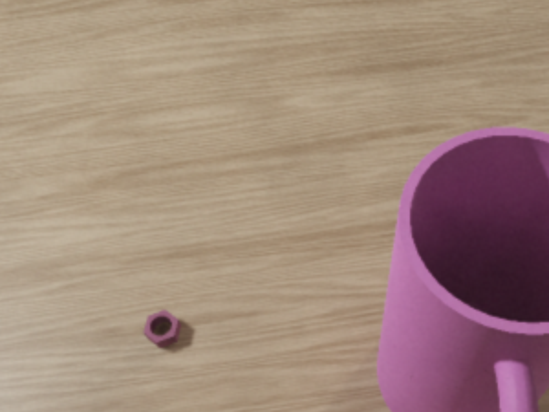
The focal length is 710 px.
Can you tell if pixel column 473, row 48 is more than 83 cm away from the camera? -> No.
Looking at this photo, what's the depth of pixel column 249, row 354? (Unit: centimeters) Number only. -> 29.3
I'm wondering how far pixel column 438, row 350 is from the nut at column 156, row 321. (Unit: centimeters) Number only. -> 14.0
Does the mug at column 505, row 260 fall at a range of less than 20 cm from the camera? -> No.
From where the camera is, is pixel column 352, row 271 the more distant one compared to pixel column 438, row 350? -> Yes.
